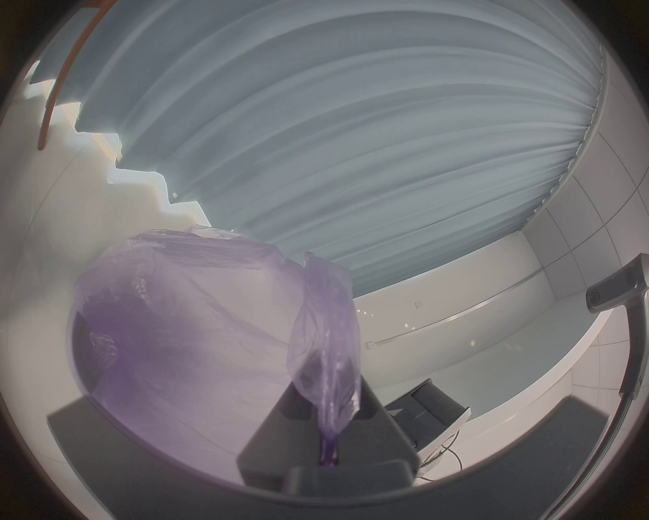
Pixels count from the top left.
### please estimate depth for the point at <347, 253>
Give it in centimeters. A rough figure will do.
109 cm

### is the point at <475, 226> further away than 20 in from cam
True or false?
True

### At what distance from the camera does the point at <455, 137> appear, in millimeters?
474 mm

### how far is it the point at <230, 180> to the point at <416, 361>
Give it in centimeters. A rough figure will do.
226 cm

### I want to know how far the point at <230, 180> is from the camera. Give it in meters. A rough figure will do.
0.54 m

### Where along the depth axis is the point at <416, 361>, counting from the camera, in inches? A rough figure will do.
66 in

